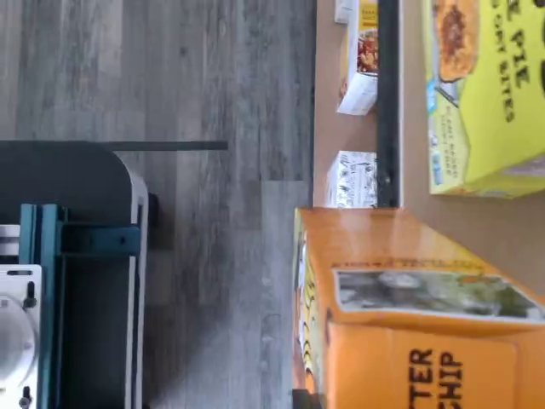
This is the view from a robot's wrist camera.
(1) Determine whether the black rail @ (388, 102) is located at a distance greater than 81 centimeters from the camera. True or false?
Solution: false
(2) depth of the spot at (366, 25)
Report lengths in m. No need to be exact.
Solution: approximately 0.77 meters
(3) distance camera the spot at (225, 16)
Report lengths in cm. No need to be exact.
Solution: approximately 108 centimeters
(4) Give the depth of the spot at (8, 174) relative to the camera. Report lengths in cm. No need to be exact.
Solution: approximately 71 centimeters
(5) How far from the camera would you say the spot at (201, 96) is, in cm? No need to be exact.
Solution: approximately 105 centimeters
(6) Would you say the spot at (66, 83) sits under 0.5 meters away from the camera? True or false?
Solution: false
